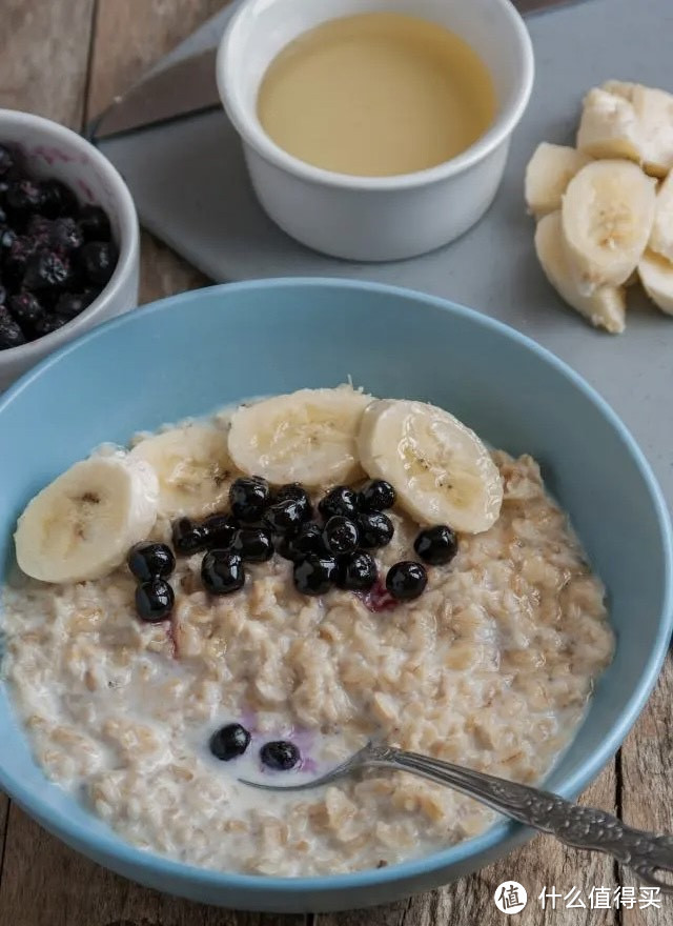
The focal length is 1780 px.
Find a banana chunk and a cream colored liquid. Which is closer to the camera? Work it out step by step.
Banana chunk: pixel (431, 464), depth ≈ 44.4 cm
Cream colored liquid: pixel (375, 95), depth ≈ 52.0 cm
Comparison: 44.4 < 52.0
Closer: banana chunk
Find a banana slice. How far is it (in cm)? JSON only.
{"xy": [300, 437], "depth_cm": 44.8}
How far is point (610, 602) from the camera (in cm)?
43.5
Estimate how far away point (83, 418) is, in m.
0.460
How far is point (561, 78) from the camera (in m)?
0.553
